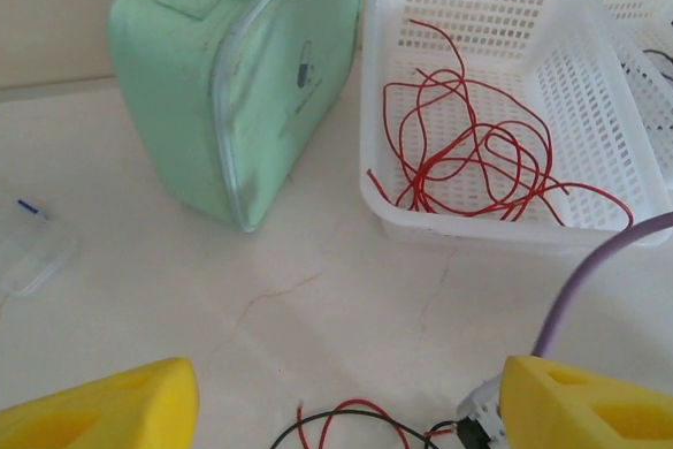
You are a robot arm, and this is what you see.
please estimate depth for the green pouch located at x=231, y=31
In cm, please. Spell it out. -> Twenty-six centimetres
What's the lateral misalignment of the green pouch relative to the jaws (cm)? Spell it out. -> Seven centimetres to the left
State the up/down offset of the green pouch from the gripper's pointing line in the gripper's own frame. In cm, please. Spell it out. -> Five centimetres up
